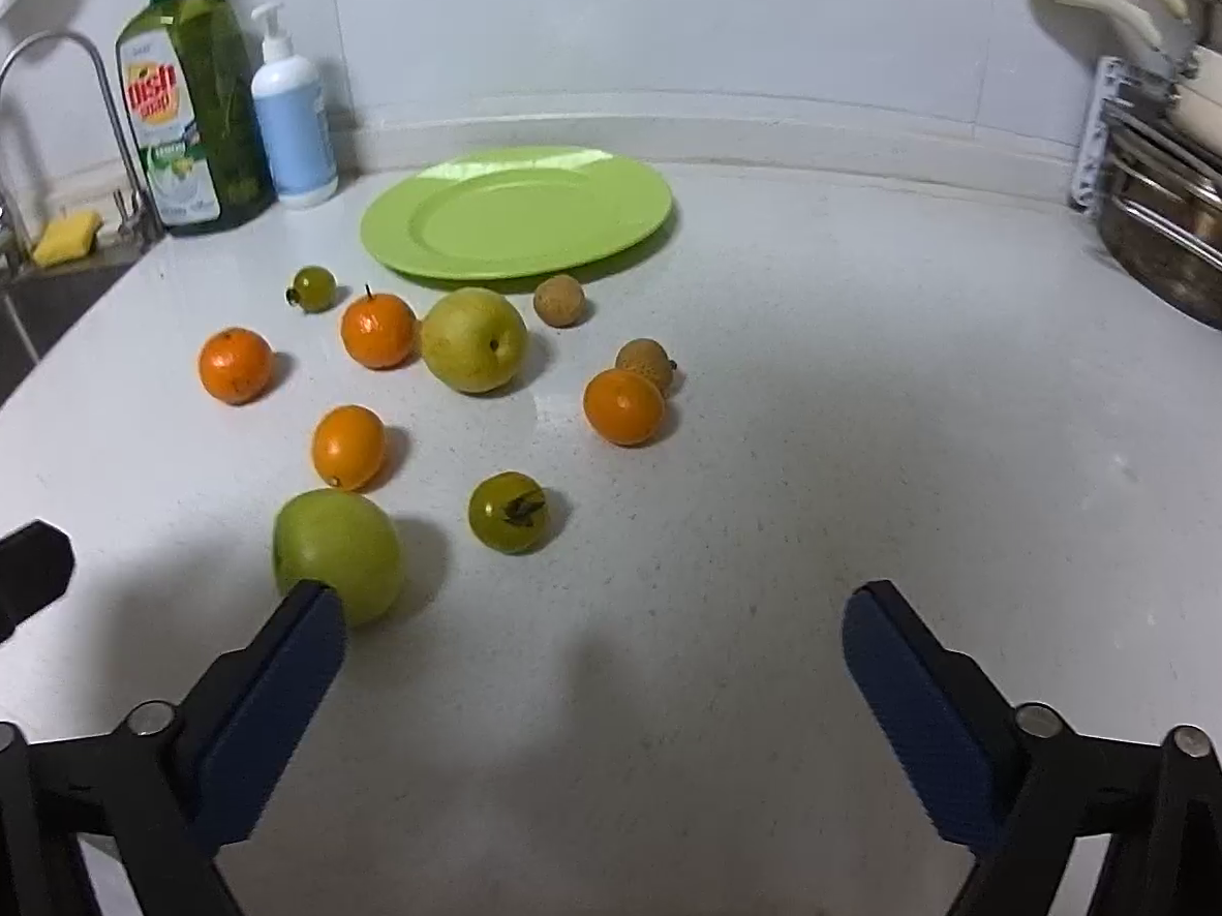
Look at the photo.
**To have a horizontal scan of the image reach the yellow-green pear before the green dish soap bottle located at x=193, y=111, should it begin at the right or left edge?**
right

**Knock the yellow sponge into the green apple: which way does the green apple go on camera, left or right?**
right

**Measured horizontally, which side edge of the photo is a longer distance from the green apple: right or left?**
right

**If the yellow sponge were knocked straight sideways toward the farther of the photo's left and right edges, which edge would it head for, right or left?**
right

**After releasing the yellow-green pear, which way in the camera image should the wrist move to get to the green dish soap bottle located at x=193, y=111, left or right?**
left

